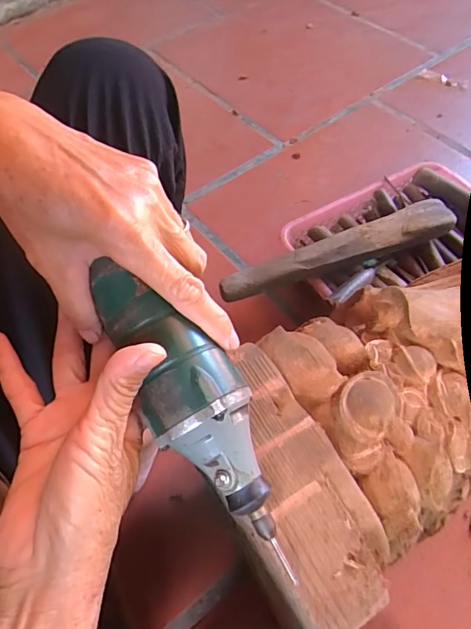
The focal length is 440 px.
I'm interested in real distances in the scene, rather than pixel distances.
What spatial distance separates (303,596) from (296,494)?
4.9 cm

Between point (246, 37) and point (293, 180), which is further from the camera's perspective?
point (246, 37)

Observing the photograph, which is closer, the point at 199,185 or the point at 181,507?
the point at 181,507

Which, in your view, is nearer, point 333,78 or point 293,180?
point 293,180

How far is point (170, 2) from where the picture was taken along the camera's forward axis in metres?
1.30

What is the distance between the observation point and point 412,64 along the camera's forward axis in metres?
1.02

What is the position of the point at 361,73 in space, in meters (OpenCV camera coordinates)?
(0.288, -0.548, 0.997)

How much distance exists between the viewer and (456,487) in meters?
0.33

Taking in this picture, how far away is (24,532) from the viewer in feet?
0.68

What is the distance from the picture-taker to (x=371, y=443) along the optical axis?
0.28 meters

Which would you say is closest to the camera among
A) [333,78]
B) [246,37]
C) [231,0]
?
[333,78]

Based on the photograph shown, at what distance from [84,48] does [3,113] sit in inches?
7.24

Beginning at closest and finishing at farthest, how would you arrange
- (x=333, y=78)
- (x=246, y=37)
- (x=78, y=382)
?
(x=78, y=382)
(x=333, y=78)
(x=246, y=37)

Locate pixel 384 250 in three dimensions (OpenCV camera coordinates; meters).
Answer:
(0.203, -0.086, 0.594)

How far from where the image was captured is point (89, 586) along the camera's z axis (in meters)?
0.20

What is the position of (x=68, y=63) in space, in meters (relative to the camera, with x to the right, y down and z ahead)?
(-0.134, -0.201, 0.351)

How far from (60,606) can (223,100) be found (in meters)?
1.00

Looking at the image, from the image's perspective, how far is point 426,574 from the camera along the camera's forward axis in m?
0.48

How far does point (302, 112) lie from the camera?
0.95 meters

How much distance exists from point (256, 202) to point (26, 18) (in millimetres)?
976

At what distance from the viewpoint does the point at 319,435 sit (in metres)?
0.27

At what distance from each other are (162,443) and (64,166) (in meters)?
0.14

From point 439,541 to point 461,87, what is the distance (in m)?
0.94
